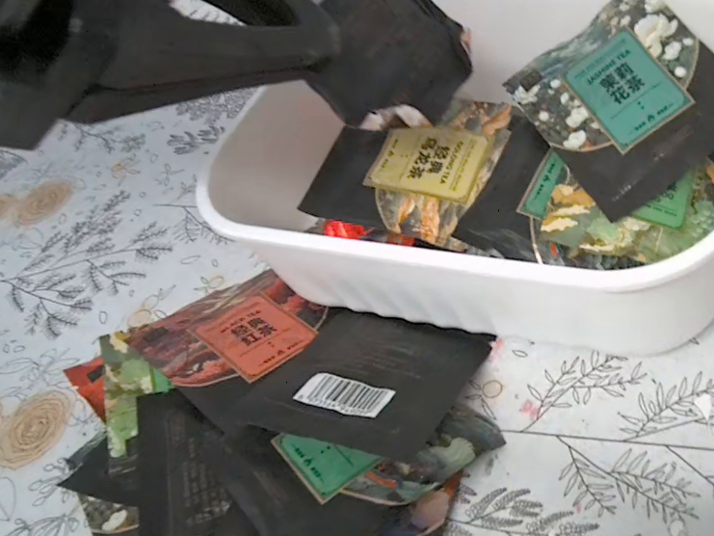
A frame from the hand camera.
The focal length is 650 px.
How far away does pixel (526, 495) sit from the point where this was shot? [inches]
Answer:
About 9.2 in.
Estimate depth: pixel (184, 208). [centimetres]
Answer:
About 44.6 cm.
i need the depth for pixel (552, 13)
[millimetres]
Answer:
About 317 mm.
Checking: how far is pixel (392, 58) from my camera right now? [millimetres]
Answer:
About 275 mm.
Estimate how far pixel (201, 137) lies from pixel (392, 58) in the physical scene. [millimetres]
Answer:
About 243 mm.
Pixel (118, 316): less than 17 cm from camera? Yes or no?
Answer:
No.
